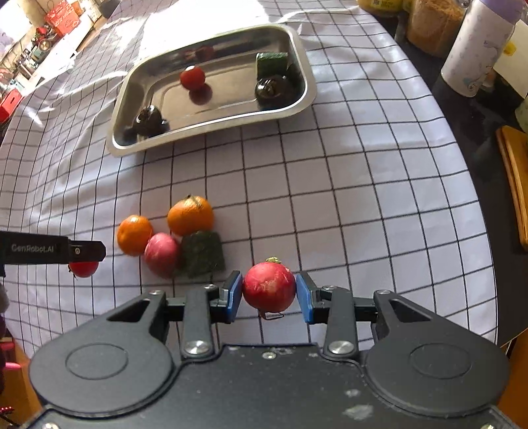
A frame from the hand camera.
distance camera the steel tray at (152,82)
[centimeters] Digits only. 30.4
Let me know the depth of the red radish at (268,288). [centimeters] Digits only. 12.3
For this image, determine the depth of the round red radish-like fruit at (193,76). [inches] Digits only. 10.5
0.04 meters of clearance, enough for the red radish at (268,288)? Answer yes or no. Yes.
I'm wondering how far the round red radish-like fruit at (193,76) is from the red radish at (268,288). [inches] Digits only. 10.8
